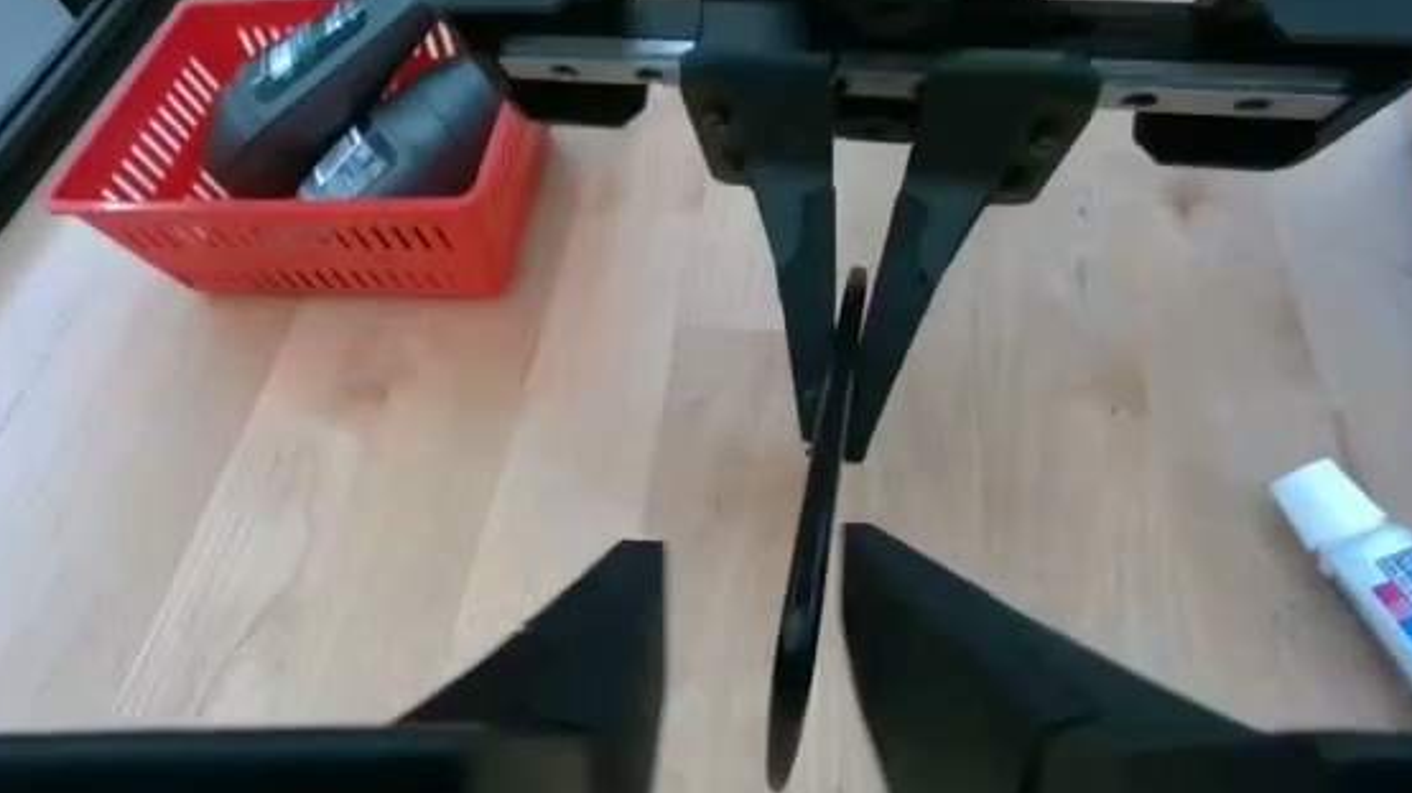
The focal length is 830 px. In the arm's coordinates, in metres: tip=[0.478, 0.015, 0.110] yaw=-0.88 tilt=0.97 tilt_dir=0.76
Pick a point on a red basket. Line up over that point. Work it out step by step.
Red basket: pixel (235, 246)
Where the gripper would land: (764, 754)
Gap right in the image: about -0.164 m
Gap up in the image: about 0.155 m
Image right, in the arm's axes = (cos(yaw), sin(yaw)) = (cos(-0.88), sin(-0.88)) = (0.637, -0.771)
Image up, in the arm's axes = (-sin(yaw), cos(yaw)) = (0.771, 0.637)
Move = gap right * image right + gap up * image up = -0.164 * (0.637, -0.771) + 0.155 * (0.771, 0.637) = (0.015, 0.225) m
Goal = tip + move = (0.478, 0.015) + (0.015, 0.225) = (0.493, 0.240) m
Distance to move = sqrt(0.015^2 + 0.225^2) = 0.225 m
Lined up before moving (within 0.02 m)? 0.225 >= 0.02, so no
